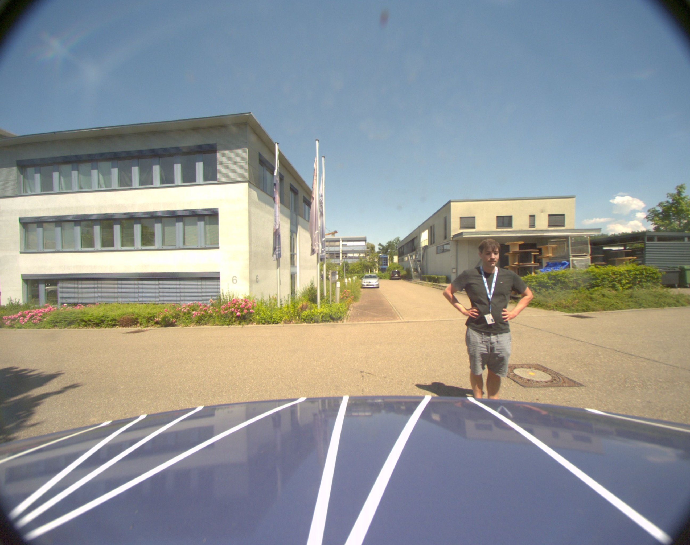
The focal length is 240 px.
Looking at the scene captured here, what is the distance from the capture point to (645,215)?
2179 centimetres

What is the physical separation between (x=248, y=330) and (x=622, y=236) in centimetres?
2404

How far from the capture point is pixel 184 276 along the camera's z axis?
1242cm

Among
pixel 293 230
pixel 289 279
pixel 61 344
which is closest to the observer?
pixel 61 344

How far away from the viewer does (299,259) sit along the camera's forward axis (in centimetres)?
1948

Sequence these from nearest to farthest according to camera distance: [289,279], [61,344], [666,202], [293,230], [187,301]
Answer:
[61,344] → [187,301] → [289,279] → [293,230] → [666,202]

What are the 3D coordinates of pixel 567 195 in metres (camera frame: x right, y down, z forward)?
(23.00, -8.25, 25.16)

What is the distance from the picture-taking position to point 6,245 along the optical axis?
45.6 ft

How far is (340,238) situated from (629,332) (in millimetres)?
55752

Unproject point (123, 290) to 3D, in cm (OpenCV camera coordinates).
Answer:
(-1201, 83, 1305)

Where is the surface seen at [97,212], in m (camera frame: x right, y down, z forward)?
(-13.32, -3.37, 12.99)

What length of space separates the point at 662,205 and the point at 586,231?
18.8 feet

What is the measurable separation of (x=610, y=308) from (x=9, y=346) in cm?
1883

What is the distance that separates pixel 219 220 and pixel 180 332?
6.12 meters

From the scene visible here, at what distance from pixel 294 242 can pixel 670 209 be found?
31387 mm

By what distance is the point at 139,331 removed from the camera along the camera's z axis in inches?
334

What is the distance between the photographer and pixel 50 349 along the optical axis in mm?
6642

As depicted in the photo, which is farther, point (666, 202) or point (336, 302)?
point (666, 202)

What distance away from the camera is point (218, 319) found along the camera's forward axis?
8.48 m

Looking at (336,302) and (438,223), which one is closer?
(336,302)

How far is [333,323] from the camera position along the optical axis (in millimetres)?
8161

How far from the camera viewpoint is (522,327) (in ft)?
7.45
